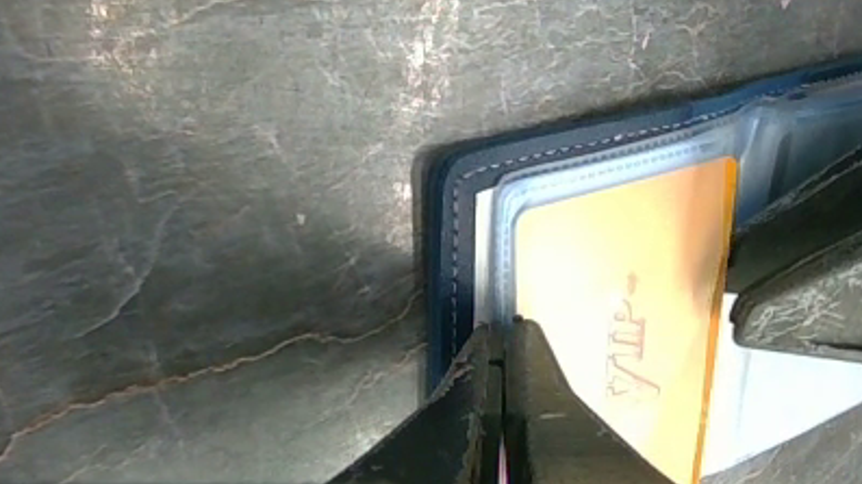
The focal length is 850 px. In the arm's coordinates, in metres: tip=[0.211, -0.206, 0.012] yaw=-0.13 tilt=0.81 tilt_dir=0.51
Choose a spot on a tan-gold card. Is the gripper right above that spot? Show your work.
Tan-gold card: pixel (619, 265)
Going straight down, the gripper lands at: (478, 332)
Gap right in the image ≈ 0.028 m
Gap up in the image ≈ 0.007 m
Image right, in the arm's axes = (cos(yaw), sin(yaw)) = (cos(-0.13), sin(-0.13)) = (0.992, -0.130)
Image up, in the arm's axes = (-sin(yaw), cos(yaw)) = (0.130, 0.992)
Move = gap right × image right + gap up × image up = 0.028 × (0.992, -0.130) + 0.007 × (0.130, 0.992) = (0.029, 0.003) m
Goal = tip + move = (0.211, -0.206) + (0.029, 0.003) = (0.240, -0.203) m
Length of the move = √(0.029² + 0.003²) = 0.029 m
Lined up (within 0.02 m)? 0.029 ≥ 0.02, so no
